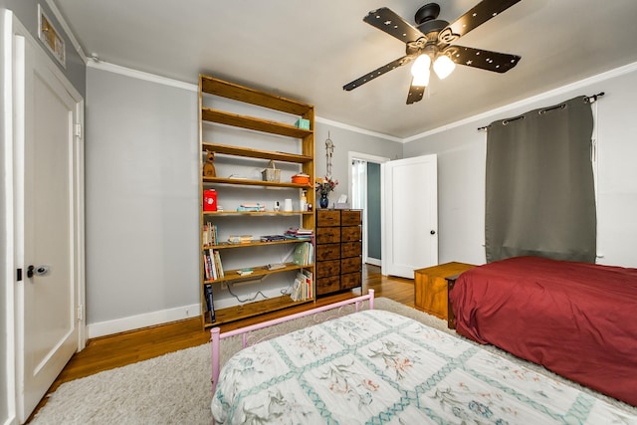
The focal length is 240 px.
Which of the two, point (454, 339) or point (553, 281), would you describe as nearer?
point (454, 339)

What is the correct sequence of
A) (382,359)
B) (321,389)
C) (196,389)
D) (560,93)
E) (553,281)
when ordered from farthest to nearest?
(560,93) → (553,281) → (196,389) → (382,359) → (321,389)

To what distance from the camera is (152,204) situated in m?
2.42

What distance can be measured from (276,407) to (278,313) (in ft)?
6.62

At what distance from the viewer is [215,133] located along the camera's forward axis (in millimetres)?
2705

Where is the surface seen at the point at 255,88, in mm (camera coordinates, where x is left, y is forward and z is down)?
(735, 2738, -1447)

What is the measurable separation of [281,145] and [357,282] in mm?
2168

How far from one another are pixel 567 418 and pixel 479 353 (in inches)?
13.7

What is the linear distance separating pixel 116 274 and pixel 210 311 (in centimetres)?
94

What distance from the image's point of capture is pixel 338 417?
74 cm

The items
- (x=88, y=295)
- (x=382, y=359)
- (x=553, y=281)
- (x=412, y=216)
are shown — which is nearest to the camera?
(x=382, y=359)

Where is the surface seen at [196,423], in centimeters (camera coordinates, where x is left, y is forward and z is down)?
(67, 129, 115)

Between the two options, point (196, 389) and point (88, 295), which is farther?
point (88, 295)

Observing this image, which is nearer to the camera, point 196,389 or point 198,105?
point 196,389

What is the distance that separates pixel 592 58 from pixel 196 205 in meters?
4.18

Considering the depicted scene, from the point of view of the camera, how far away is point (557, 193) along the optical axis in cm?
268

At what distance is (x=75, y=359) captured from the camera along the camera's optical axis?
73.5 inches

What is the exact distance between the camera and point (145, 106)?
2.39m

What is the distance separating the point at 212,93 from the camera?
103 inches

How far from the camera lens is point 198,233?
2.64 metres

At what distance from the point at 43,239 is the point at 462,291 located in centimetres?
318

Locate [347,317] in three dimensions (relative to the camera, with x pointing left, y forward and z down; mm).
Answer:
(-181, 1452, 645)

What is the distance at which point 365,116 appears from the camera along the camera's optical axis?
353 cm
